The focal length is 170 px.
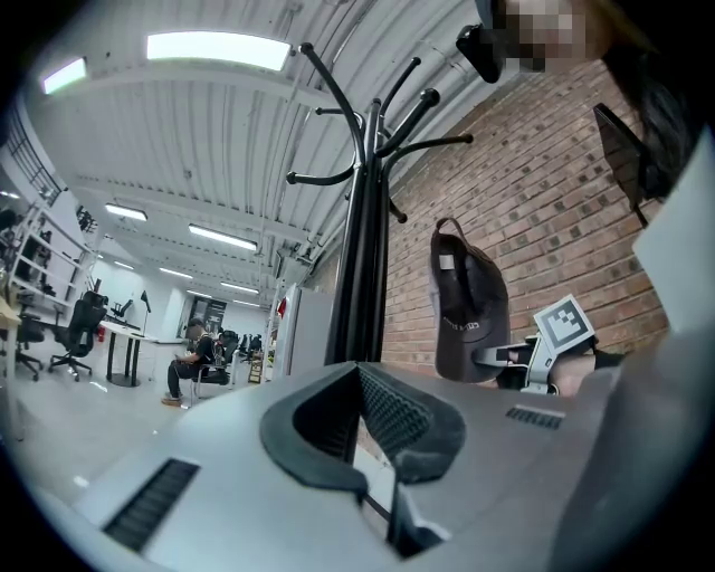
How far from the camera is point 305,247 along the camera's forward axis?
2580 mm

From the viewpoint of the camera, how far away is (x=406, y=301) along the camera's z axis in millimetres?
1026

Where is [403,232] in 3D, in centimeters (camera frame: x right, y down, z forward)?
(34.9, -39.4, 122.6)

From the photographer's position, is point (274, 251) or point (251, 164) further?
point (274, 251)

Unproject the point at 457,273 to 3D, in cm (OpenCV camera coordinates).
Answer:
(21.0, -2.4, 32.5)

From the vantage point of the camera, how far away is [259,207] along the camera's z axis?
7.622 ft

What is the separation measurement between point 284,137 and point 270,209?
122.5cm

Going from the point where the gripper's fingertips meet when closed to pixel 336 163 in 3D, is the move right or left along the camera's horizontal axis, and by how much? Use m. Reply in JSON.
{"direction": "left", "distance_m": 0.253}

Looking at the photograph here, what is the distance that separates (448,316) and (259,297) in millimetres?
4089

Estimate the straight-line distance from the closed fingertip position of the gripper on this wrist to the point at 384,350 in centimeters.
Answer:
103.6

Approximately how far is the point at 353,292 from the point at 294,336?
0.983 metres

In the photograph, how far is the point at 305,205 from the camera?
2.323 meters

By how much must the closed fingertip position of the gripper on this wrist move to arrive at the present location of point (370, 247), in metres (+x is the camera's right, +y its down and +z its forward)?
(0.004, -0.090, 0.055)

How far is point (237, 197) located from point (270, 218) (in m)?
0.639

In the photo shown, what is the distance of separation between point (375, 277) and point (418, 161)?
1643 millimetres

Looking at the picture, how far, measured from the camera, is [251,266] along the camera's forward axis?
11.091 ft

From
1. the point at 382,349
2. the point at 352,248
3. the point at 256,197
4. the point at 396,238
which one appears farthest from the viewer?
the point at 256,197

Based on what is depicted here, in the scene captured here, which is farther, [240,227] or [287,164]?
[240,227]

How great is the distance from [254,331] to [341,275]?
164.76 inches

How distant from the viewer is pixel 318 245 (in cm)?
249.2

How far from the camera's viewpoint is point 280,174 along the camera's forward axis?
70.99 inches

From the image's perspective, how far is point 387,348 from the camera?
41.27 inches

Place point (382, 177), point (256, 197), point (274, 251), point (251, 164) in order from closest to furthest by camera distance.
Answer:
point (382, 177) → point (251, 164) → point (256, 197) → point (274, 251)

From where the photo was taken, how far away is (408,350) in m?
0.896

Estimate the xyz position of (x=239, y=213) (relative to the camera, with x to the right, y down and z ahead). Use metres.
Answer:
(-1.964, -1.179, 2.348)

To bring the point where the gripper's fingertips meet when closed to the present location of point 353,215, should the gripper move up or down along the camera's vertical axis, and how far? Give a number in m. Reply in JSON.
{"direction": "up", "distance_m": 0.128}

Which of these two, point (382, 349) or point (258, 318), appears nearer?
point (382, 349)
